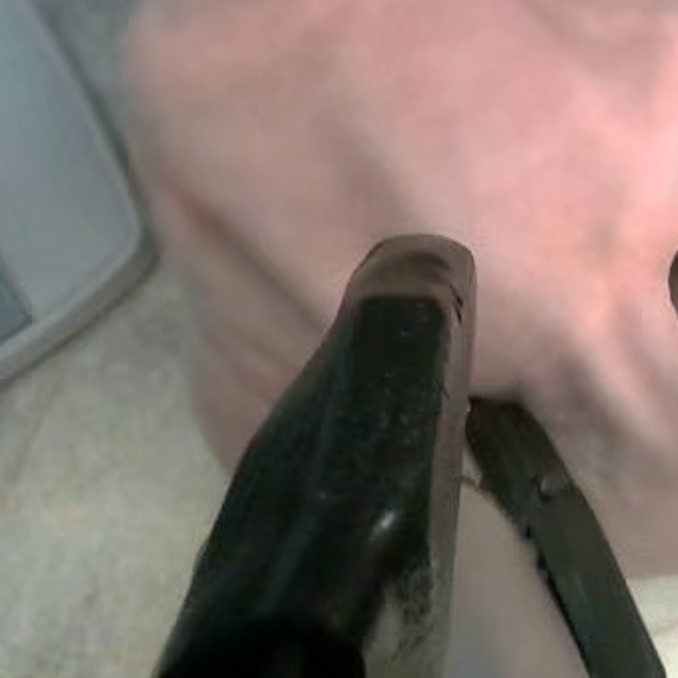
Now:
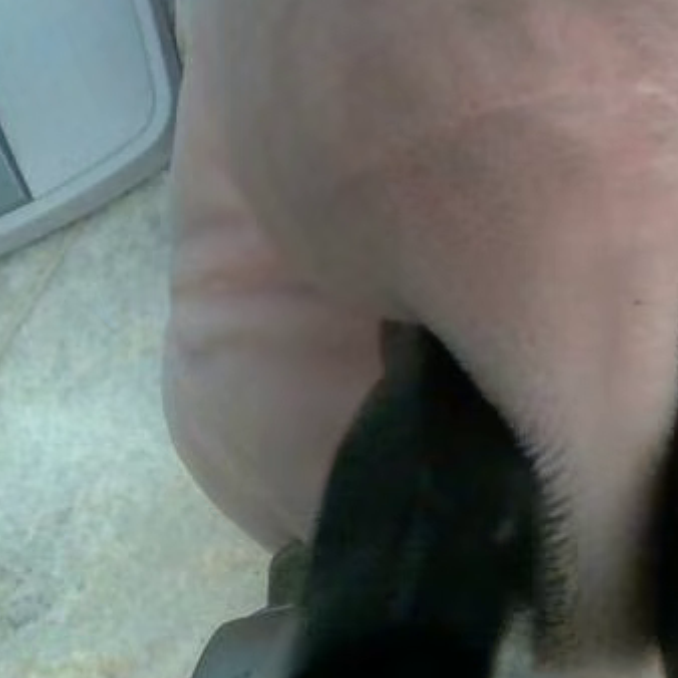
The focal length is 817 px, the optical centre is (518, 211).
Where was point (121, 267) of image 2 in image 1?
[113, 371]
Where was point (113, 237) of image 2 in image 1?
[103, 348]
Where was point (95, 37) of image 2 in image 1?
[70, 181]
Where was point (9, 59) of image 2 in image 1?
[1, 209]
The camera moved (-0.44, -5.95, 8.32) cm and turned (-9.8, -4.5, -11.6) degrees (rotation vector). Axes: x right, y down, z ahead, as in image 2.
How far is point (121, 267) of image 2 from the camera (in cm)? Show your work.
Match in image 1: (113, 371)
Lens distortion: small
Without the rotation = (113, 371) rotated by (9.8, 4.5, 11.6) degrees = (185, 153)
Shift in y = 153 − 267 = -114 px
Pixels from centre = 153 − 211 = -58 px
Depth = (focal length × move down − pixels from centre × move ahead) / shift = (817 × (-5.95) − (-58) × 8.32) / (-114) = (-4861.15 − (-482.56)) / (-114) = -4378.59 / (-114) = 38.4 cm
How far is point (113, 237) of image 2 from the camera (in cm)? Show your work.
Match in image 1: (103, 348)
Lens distortion: small
Without the rotation = (103, 348) rotated by (9.8, 4.5, 11.6) degrees = (178, 129)
Shift in y = 129 − 237 = -108 px
Pixels from centre = 129 − 211 = -82 px
Depth = (focal length × move down − pixels from centre × move ahead) / shift = (817 × (-5.95) − (-82) × 8.32) / (-108) = (-4861.15 − (-682.24)) / (-108) = -4178.91 / (-108) = 38.7 cm
